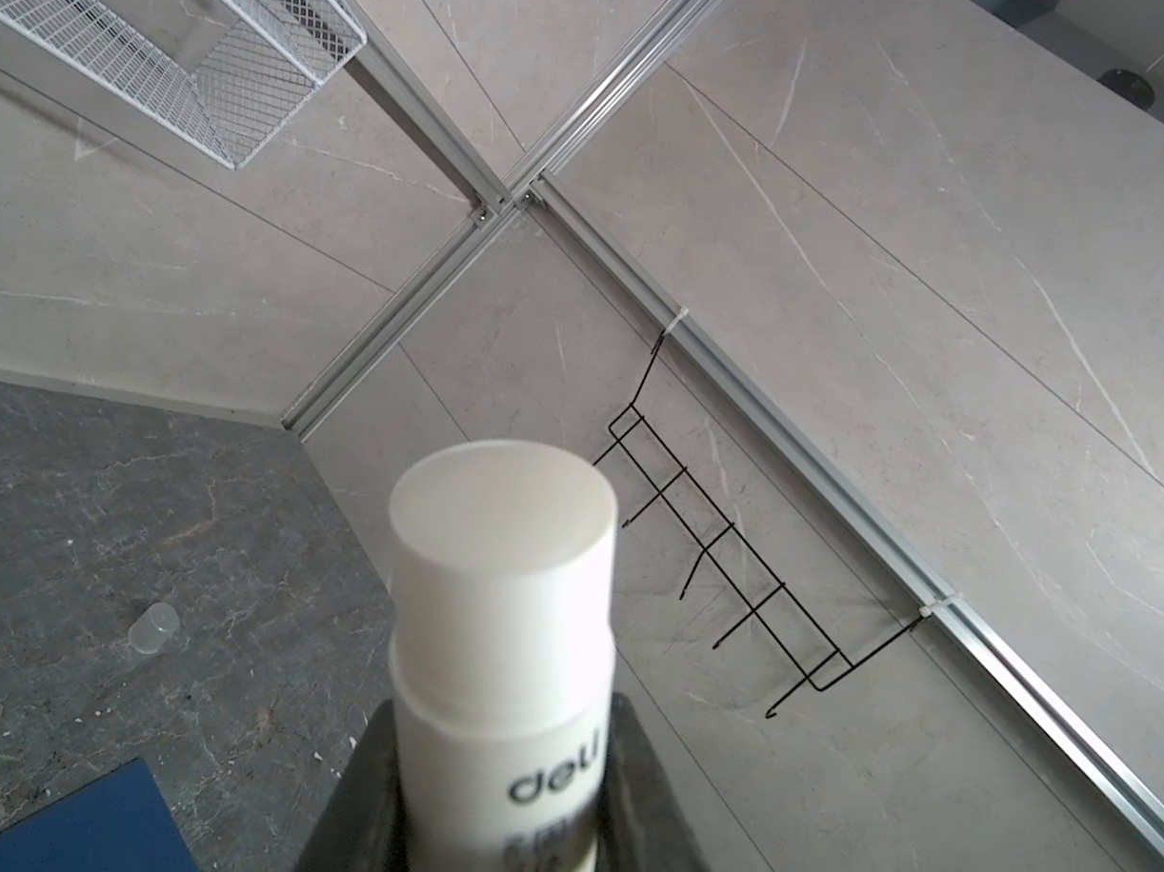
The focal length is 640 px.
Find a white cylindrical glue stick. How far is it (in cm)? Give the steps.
Pixel: (496, 750)
Endpoints: (396, 709), (608, 709)
Apparent size = 608 - 396 = 212 px
True size ≈ 2.1 cm
Distance = focal length * true size / apparent size = 640 * 2.1 / 212 = 6.3 cm
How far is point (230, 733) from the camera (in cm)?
49.2
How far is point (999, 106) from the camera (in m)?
0.69
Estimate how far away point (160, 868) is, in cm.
38.8
